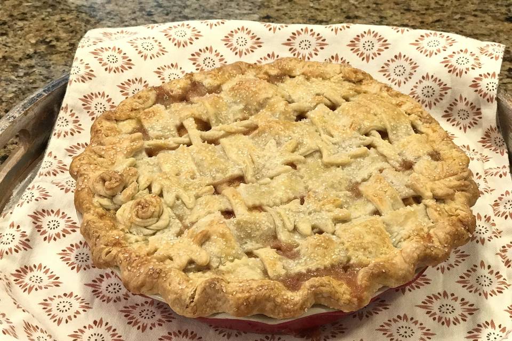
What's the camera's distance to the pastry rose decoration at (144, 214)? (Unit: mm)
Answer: ~498 millimeters
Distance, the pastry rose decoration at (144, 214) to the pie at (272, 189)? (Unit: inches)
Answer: ~3.4 inches
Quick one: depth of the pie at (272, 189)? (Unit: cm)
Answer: ~52.1 centimeters
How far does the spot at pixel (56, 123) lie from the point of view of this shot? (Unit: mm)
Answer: ~628 millimeters
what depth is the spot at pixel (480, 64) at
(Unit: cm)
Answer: ~65.7 centimeters
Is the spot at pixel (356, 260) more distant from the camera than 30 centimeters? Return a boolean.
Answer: True
